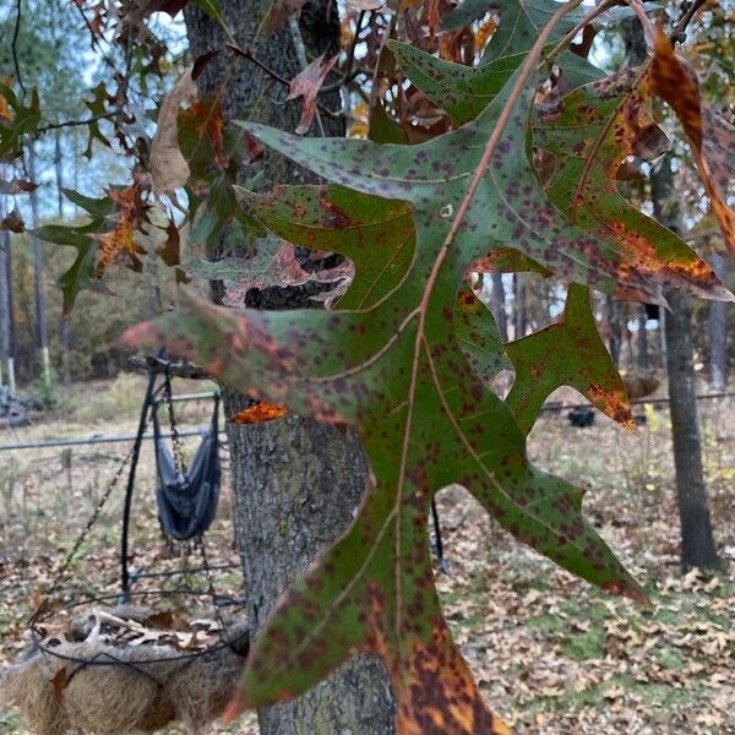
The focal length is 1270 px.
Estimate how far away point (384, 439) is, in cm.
31.4
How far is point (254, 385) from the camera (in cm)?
28.9
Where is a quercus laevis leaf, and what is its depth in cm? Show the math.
Pixel: (497, 195)
Opposite edges: (251, 125), (655, 283)
Size in the image = √((655 - 251)² + (283 - 125)²) = 434 px
Real size ≈ 11.4 cm
Depth = focal length × real size / size in the image = 1270 × 11.4 / 434 = 33.4 cm
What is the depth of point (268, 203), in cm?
38.7
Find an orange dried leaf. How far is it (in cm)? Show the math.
Pixel: (697, 129)
Opposite edges: (658, 31), (734, 254)
Size in the image = √((734 - 658)² + (254 - 31)²) = 236 px
Real size ≈ 5.8 cm
Depth = focal length × real size / size in the image = 1270 × 5.8 / 236 = 31.2 cm
